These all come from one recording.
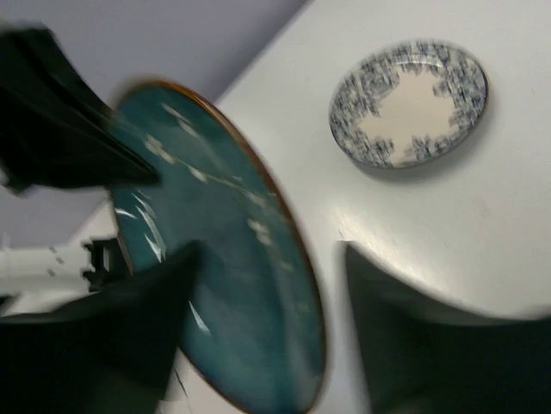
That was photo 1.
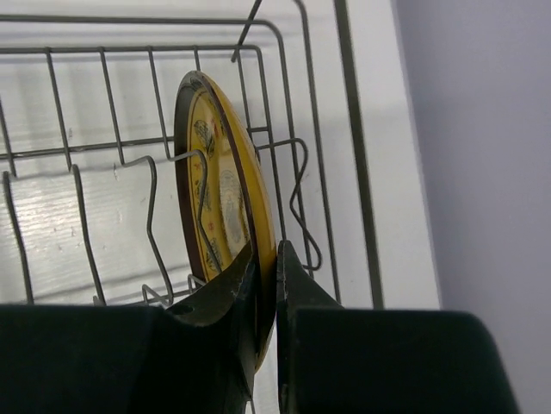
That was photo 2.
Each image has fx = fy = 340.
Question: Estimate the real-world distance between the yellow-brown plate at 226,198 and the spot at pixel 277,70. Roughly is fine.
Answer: approximately 146 millimetres

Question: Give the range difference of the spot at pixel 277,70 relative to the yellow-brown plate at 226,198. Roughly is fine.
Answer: approximately 97 millimetres

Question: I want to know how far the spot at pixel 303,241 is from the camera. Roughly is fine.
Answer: approximately 292 millimetres

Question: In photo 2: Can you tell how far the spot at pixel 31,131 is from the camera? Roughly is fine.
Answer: approximately 220 millimetres

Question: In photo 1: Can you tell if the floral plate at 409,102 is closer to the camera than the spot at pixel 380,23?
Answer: yes

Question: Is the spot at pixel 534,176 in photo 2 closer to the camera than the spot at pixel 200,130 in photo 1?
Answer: no

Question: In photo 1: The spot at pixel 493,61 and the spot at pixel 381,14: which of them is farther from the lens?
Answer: the spot at pixel 381,14

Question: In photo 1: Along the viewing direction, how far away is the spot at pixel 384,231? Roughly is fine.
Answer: approximately 464 millimetres

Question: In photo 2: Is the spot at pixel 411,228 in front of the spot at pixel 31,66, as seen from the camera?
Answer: no

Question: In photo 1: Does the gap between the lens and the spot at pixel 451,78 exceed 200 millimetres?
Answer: yes

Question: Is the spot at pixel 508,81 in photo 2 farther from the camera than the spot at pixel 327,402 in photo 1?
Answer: no

